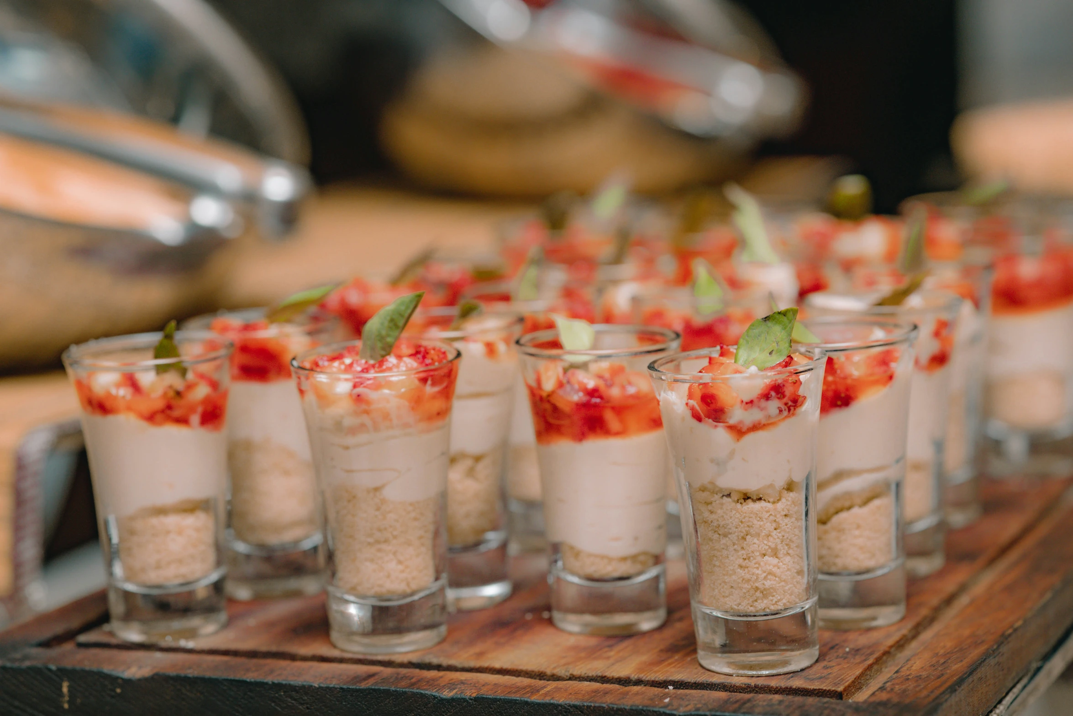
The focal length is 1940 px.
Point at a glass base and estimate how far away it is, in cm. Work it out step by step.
Location: (756, 640)
Edges: (696, 642), (817, 639)
Size in the image = √((817 - 696)² + (642 - 639)²) = 121 px
Real size ≈ 3.7 cm
Depth = focal length · real size / size in the image = 1940 · 3.7 / 121 = 59.3 cm
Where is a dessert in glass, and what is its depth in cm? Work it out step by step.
Location: (746, 502)
Edges: (733, 348), (762, 673)
Size in the image = √((762 - 733)² + (673 - 348)²) = 326 px
Real size ≈ 9.7 cm
Depth = focal length · real size / size in the image = 1940 · 9.7 / 326 = 57.7 cm
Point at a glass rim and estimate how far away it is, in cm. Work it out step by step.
Location: (706, 377)
Edges: (648, 370), (824, 362)
Size in the image = √((824 - 648)² + (370 - 362)²) = 176 px
Real size ≈ 5.2 cm
Depth = focal length · real size / size in the image = 1940 · 5.2 / 176 = 57.3 cm
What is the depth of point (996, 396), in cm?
83.0
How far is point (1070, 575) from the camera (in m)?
0.671
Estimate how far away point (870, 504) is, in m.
0.625
